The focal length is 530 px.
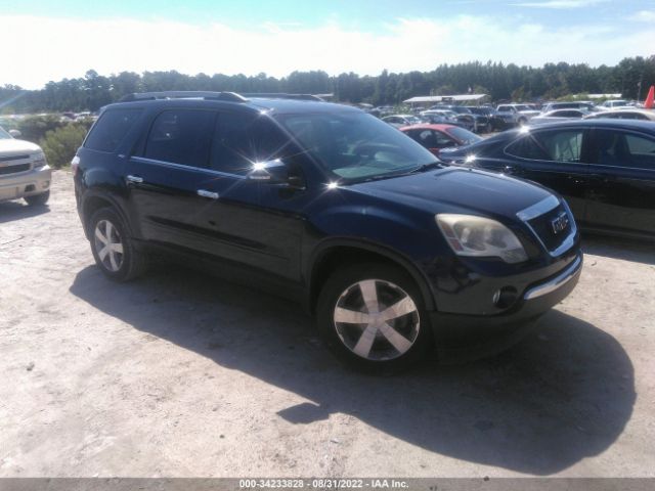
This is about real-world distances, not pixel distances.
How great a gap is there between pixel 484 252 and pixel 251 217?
1694 mm

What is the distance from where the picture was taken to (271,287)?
3.92 meters

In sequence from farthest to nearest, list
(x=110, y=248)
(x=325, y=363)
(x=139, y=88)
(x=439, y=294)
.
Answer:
1. (x=139, y=88)
2. (x=110, y=248)
3. (x=325, y=363)
4. (x=439, y=294)

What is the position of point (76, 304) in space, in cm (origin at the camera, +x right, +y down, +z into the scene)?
(-231, 54, 489)

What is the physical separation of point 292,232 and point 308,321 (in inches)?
41.3

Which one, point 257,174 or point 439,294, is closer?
point 439,294

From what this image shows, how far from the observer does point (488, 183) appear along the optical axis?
3764 millimetres

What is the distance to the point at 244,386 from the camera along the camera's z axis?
11.3 feet

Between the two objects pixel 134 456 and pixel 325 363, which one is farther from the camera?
pixel 325 363

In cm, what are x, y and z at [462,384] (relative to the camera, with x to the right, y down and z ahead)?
(85, 88, 337)

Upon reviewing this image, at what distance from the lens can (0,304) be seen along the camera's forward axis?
4.94 metres

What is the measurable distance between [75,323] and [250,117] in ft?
7.46

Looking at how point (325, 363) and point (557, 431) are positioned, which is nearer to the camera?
point (557, 431)

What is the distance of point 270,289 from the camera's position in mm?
3943

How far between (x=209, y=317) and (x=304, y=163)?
170 centimetres

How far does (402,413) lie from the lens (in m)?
3.08

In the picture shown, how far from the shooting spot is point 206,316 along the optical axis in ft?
15.0

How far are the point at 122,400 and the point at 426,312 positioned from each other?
1.95m

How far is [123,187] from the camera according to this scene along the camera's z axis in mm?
4926

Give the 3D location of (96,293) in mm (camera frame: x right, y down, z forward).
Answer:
(-2241, 462, 5160)

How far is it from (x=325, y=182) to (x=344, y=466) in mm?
1776

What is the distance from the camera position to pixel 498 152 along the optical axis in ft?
22.4

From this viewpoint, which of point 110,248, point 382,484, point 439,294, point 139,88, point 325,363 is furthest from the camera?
point 139,88
